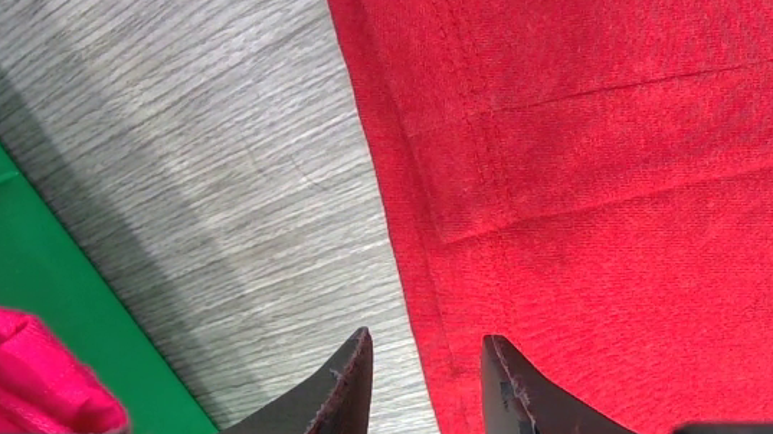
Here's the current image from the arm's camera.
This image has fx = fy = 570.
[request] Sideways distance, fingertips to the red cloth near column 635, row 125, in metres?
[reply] 0.054 right
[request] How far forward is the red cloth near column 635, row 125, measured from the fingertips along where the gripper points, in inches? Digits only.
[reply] 1.6
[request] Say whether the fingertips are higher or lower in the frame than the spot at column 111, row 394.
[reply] higher
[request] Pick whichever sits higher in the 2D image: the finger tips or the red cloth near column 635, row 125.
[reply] the red cloth near column 635, row 125
